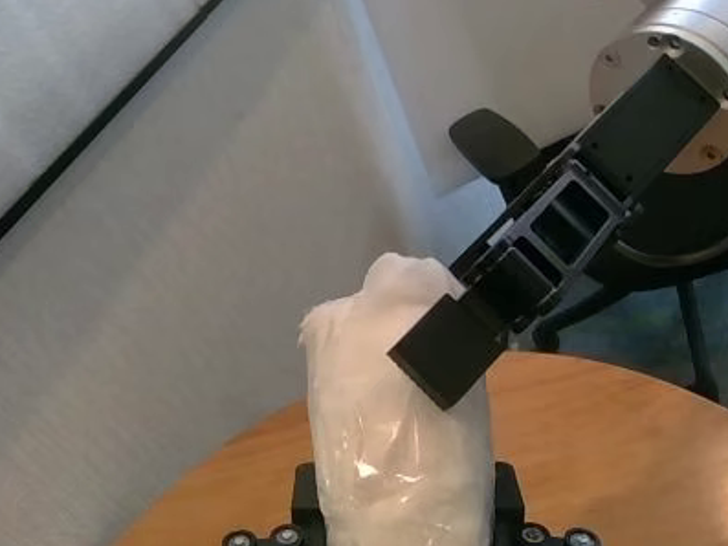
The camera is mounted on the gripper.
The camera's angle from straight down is 57°.
